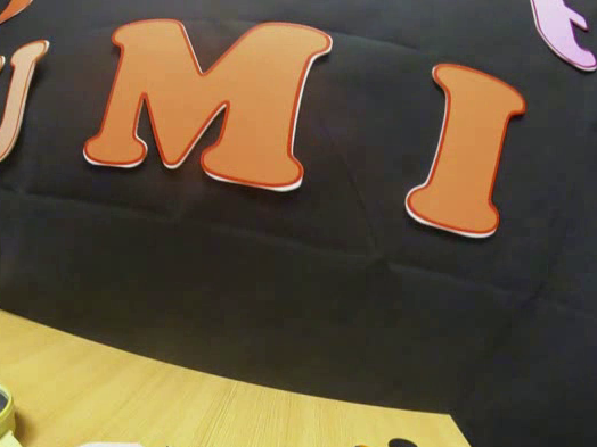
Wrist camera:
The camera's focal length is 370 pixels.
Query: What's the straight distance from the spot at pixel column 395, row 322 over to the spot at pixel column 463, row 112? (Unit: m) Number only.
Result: 0.406
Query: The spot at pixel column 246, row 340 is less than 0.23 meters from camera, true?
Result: No.
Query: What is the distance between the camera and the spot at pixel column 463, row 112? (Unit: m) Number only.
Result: 0.529
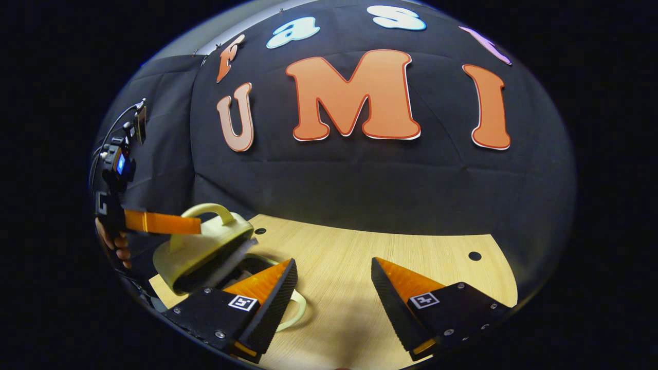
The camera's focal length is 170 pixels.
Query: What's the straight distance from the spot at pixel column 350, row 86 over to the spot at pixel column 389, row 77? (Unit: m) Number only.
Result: 0.113
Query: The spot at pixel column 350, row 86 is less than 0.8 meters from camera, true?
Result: Yes.
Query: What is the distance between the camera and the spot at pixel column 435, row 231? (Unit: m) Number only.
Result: 0.509
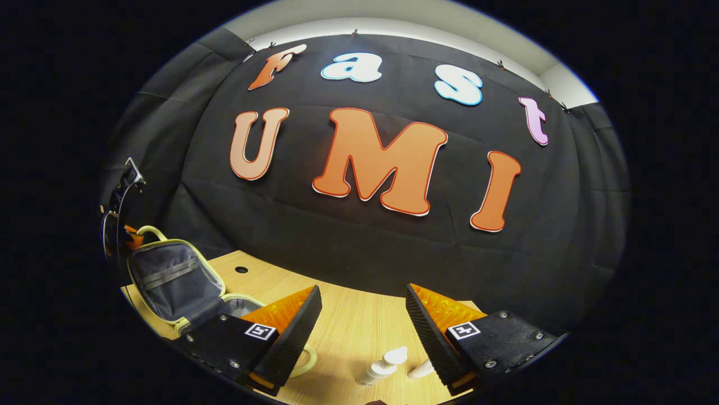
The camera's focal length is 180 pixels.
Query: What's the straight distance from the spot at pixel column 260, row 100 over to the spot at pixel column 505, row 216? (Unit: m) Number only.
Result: 1.093
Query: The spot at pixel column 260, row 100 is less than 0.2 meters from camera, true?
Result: No.
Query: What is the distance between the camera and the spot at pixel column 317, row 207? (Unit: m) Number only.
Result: 0.562
